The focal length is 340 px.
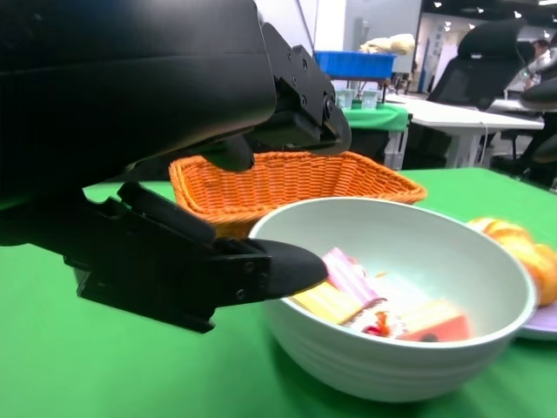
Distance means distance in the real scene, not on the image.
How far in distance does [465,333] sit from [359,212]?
0.483ft

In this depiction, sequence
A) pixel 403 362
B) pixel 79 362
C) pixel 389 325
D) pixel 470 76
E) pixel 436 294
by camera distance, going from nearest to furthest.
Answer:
pixel 403 362 → pixel 389 325 → pixel 79 362 → pixel 436 294 → pixel 470 76

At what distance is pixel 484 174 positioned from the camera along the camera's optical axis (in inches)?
29.69

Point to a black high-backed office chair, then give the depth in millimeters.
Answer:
(484, 52), 1827 millimeters

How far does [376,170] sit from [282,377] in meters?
0.326

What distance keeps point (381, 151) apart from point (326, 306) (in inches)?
36.55

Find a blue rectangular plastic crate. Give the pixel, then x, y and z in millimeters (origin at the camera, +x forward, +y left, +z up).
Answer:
(355, 63), at (1075, -224, 464)

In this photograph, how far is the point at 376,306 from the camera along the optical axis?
0.234m

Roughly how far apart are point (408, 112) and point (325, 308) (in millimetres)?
986

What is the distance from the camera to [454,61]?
198.0 centimetres

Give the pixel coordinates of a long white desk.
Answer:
(445, 109)

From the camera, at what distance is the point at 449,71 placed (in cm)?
198.6

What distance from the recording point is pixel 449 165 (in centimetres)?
136.9

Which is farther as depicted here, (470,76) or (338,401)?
(470,76)

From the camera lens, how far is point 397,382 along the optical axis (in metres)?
0.191

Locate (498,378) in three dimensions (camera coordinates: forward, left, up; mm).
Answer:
(271, -172, -135)

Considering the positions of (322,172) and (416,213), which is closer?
(416,213)

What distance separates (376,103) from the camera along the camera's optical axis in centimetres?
111.0

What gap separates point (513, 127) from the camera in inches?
50.97

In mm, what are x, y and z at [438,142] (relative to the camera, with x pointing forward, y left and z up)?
(1512, -683, 301)
